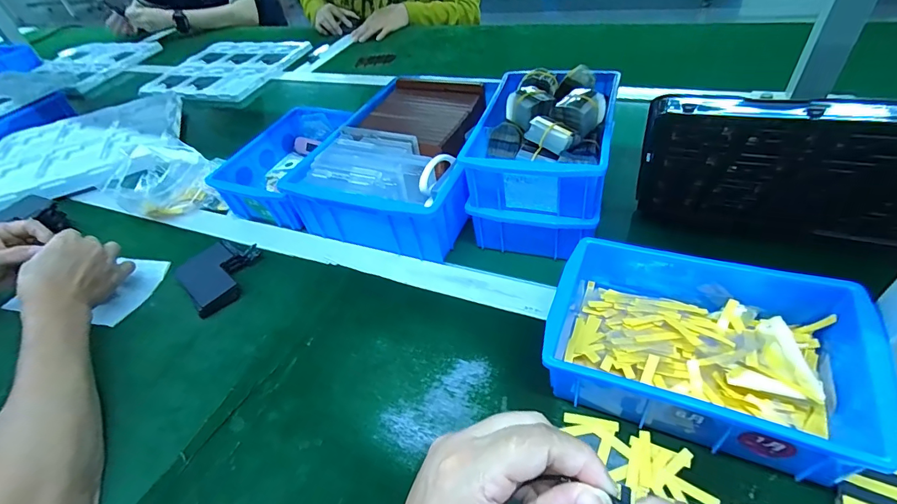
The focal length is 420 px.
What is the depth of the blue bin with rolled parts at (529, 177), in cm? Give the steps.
Edge pixels: (458, 154), (609, 154)
Actual span ~ 16.0 cm
Apparent span = 609 - 458 = 151 px
Depth = focal length * actual span / apparent span = 420 * 16.0 / 151 = 44.5 cm
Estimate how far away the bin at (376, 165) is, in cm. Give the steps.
Edge pixels: (279, 186), (467, 186)
Actual span ~ 24.6 cm
Apparent span = 467 - 279 = 188 px
Depth = focal length * actual span / apparent span = 420 * 24.6 / 188 = 55.0 cm
